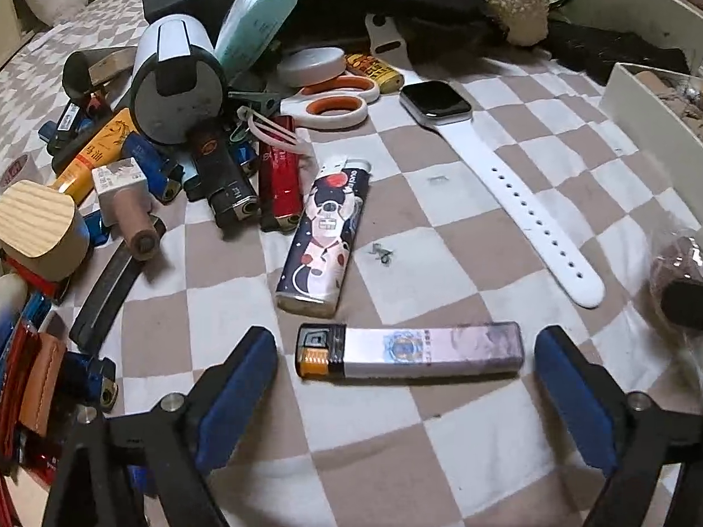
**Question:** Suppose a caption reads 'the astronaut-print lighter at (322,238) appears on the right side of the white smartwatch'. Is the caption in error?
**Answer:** yes

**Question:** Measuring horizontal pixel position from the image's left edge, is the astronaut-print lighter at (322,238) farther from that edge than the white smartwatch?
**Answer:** no

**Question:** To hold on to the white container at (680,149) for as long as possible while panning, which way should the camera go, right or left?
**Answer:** right

